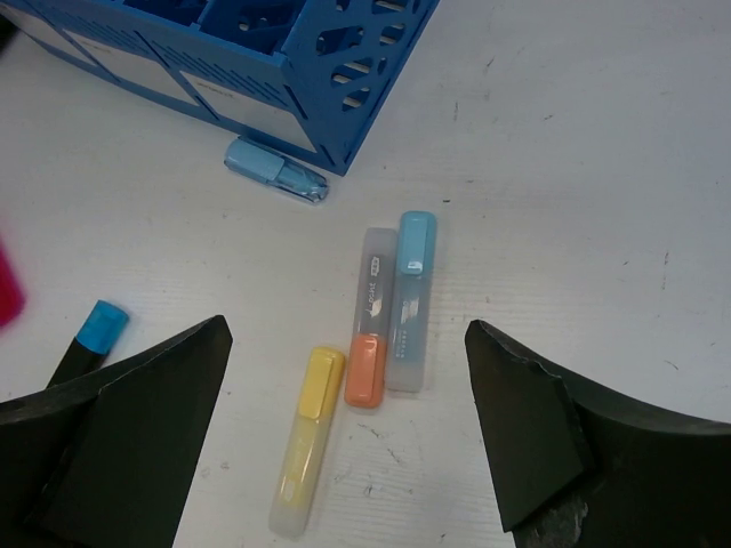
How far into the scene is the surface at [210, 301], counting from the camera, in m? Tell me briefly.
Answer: Looks like 0.327 m.
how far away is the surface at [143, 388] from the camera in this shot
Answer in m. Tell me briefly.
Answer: Roughly 0.094 m from the viewpoint.
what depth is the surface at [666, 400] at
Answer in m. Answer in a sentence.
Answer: It's about 0.260 m away.
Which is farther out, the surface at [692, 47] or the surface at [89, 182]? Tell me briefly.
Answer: The surface at [89, 182], I'd say.
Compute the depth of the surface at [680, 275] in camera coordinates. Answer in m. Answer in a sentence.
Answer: The camera is 0.272 m from the surface at [680, 275].
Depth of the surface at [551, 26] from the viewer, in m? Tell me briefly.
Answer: 0.321 m, roughly.
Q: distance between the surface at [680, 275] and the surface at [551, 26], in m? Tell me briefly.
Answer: 0.197 m
